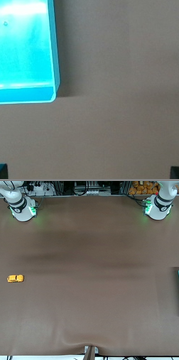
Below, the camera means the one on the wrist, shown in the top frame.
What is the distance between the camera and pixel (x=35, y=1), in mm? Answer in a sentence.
The camera sees pixel (x=35, y=1) at a depth of 606 mm.

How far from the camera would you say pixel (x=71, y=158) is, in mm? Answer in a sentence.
From where the picture was taken, pixel (x=71, y=158) is about 685 mm away.

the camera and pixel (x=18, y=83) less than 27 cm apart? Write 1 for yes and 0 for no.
0

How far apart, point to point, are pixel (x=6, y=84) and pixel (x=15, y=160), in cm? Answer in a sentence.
Going straight from pixel (x=6, y=84) to pixel (x=15, y=160) covers 19.2 cm.

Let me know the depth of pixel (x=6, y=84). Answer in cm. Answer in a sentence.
The distance between the lens and pixel (x=6, y=84) is 65.4 cm.

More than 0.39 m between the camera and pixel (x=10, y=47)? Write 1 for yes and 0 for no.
1

